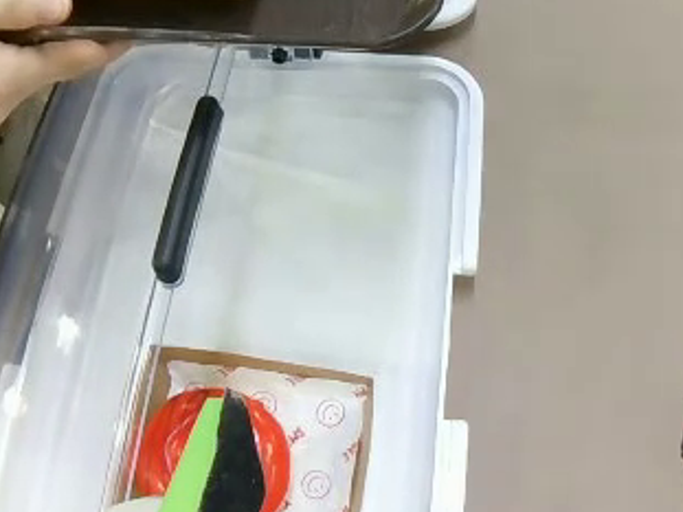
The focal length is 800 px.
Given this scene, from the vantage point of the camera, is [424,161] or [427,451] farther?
[424,161]

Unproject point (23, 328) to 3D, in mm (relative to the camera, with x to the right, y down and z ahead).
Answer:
(-216, 53, 513)

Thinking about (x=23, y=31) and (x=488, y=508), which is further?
(x=488, y=508)

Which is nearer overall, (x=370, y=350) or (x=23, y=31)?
(x=23, y=31)

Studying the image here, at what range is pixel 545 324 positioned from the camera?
20.44 inches

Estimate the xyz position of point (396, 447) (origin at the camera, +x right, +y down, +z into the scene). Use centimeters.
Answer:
(3.3, 11.9, 48.4)

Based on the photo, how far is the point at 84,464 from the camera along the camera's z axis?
48.9 centimetres

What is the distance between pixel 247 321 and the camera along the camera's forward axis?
1.734 feet

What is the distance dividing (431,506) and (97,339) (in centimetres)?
24.8

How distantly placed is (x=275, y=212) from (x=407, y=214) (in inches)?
3.67

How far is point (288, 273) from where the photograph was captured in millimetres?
542

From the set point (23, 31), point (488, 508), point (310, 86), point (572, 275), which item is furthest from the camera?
point (310, 86)

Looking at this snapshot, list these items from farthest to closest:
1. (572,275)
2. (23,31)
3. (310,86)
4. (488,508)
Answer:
(310,86) > (572,275) > (488,508) > (23,31)

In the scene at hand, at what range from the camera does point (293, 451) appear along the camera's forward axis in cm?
48.1

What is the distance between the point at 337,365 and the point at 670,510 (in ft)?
0.765

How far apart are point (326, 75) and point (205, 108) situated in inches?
9.96

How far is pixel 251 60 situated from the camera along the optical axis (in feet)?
2.052

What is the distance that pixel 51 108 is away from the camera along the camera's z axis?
558 millimetres

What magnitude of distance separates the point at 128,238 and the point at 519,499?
32.2 centimetres

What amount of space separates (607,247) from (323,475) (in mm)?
251

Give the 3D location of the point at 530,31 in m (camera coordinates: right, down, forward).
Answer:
(0.157, -0.186, 0.633)

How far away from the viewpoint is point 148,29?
1.229 feet

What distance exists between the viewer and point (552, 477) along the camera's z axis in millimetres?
474
